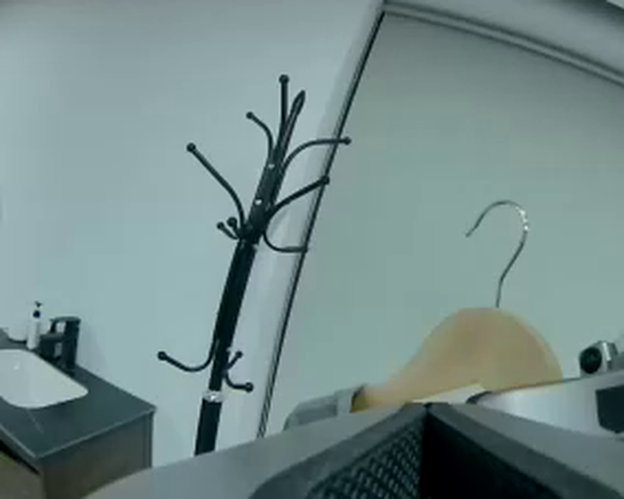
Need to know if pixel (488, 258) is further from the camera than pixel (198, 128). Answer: no
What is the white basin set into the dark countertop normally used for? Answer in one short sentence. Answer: It is normally used for washing hands.
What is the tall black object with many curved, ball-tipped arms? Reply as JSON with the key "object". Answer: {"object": "coat rack"}
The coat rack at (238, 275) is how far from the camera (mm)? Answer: 799 mm
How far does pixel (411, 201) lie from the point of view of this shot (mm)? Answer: 1178 mm
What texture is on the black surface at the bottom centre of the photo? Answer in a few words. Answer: A fine, mesh-like grid texture
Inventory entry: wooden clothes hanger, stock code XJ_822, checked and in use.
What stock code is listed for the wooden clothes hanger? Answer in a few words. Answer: XJ_822
